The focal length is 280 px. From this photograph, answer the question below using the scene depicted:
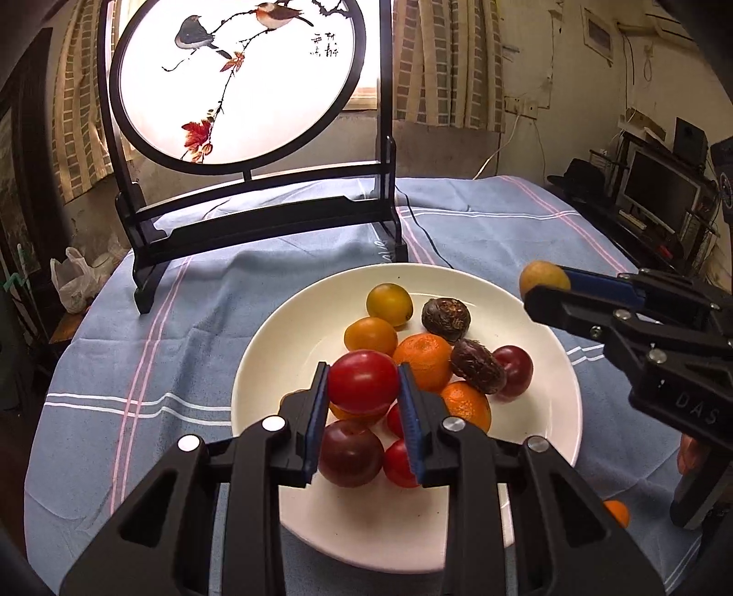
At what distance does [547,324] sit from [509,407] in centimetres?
10.9

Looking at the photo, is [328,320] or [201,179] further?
[201,179]

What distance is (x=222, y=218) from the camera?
0.319m

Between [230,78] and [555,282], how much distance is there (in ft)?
1.134

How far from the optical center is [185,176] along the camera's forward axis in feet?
2.784

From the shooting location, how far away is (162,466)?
52 mm

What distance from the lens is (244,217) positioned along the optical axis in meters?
0.326

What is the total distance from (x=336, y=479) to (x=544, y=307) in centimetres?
13.6

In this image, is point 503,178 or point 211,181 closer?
point 503,178

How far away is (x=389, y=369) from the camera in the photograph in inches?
4.33

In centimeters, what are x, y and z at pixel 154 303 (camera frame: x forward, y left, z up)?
(29.0, 26.8, -0.3)

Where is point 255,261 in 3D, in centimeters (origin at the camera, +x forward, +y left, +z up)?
(33.8, 13.6, 5.2)

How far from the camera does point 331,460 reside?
0.432 ft

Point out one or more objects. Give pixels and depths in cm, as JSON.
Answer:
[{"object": "blue-clothed table", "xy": [495, 220], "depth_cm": 43.3}, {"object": "plate", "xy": [257, 367], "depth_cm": 19.6}, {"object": "smooth red fruit", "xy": [363, 381], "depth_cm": 10.3}]

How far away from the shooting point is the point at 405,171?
1000 mm

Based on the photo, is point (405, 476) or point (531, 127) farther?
point (531, 127)

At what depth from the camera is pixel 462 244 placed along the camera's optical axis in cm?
36.9

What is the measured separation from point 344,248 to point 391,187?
0.333 feet
